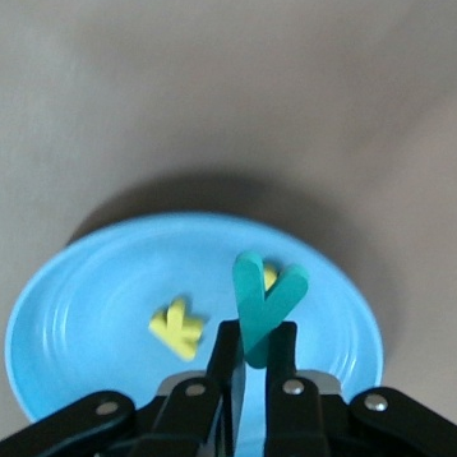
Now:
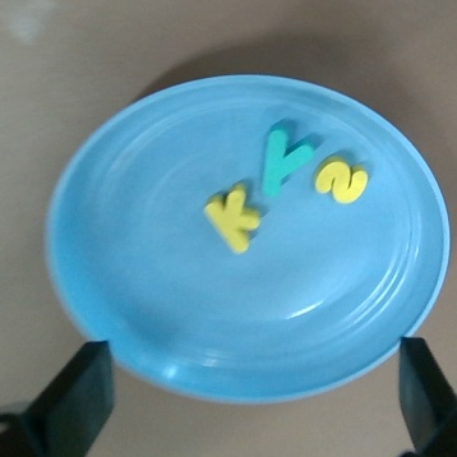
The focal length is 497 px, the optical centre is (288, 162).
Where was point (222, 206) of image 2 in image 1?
[164, 322]
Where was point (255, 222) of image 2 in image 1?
[198, 332]
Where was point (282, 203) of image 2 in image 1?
[223, 309]
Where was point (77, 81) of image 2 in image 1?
[15, 229]
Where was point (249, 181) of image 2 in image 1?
[187, 295]
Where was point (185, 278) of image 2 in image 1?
[147, 383]
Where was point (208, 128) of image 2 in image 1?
[138, 256]
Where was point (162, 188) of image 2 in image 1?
[109, 310]
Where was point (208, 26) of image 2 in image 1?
[122, 169]
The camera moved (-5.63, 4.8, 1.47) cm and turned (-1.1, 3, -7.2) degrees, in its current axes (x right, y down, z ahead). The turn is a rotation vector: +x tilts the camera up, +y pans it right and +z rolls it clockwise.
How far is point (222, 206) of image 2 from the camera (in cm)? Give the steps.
Same point in image 1: (164, 322)
Lens distortion: small
With the camera's turn undone = (164, 322) rotated by (1.1, -3, 7.2) degrees = (118, 295)
Parallax in x = 118 - 222 = -104 px
Pixels from centre = 118 - 288 = -170 px
Depth = (focal length × move right - pixels from centre × move ahead) / parallax = (497 × (-5.63) - (-170) × 1.47) / (-104) = (-2798.11 - (-249.9)) / (-104) = -2548.21 / (-104) = 24.5 cm
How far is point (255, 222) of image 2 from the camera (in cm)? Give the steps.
Same point in image 1: (198, 332)
Lens distortion: small
With the camera's turn undone = (198, 332) rotated by (1.1, -3, 7.2) degrees = (151, 309)
Parallax in x = 151 - 255 = -104 px
Pixels from centre = 151 - 288 = -137 px
Depth = (focal length × move right - pixels from centre × move ahead) / parallax = (497 × (-5.63) - (-137) × 1.47) / (-104) = (-2798.11 - (-201.39)) / (-104) = -2596.72 / (-104) = 25.0 cm
